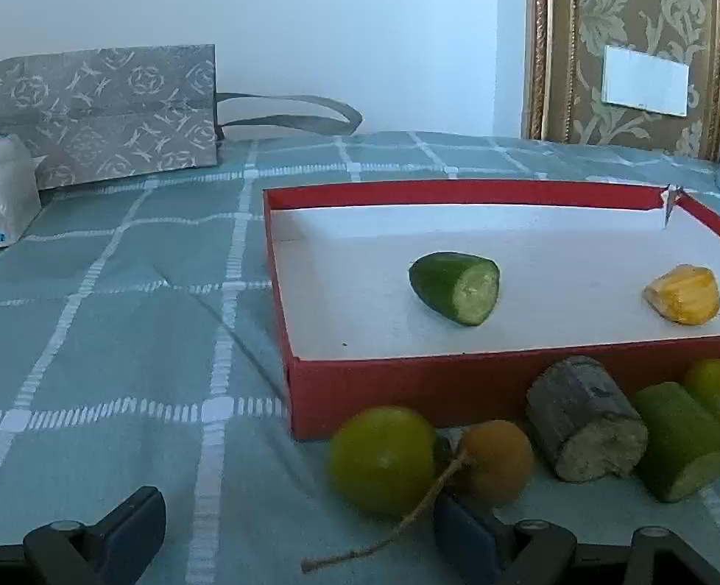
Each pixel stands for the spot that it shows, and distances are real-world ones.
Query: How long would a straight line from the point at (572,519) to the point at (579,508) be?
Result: ~6 millimetres
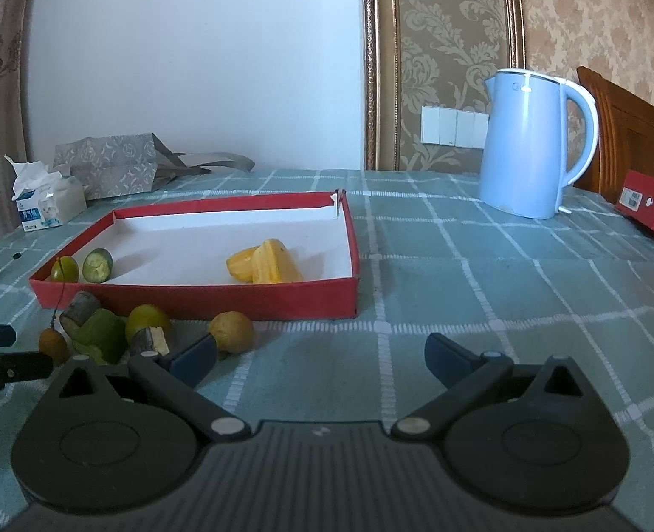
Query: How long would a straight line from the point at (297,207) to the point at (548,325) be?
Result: ~299 millimetres
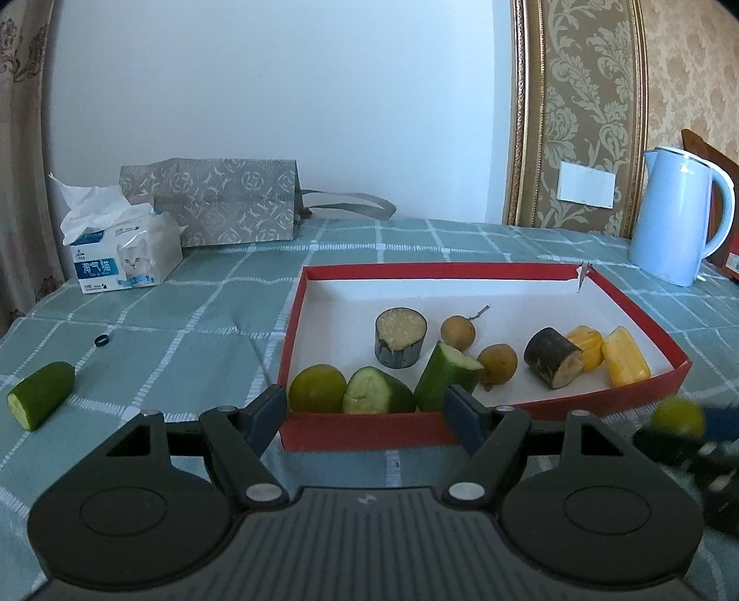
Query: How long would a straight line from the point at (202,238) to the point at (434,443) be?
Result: ~420 millimetres
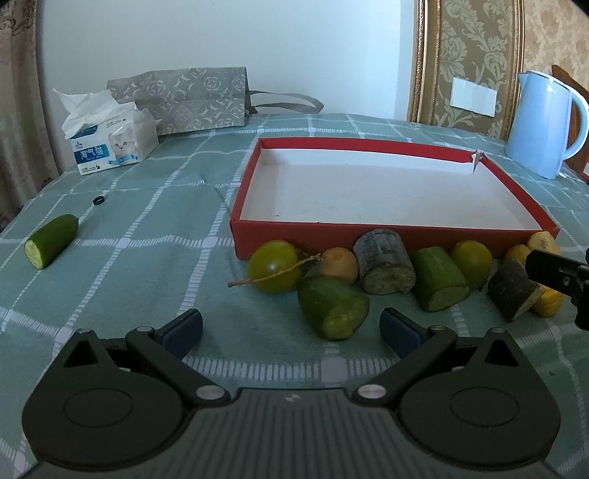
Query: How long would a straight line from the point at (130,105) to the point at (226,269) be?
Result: ~348 millimetres
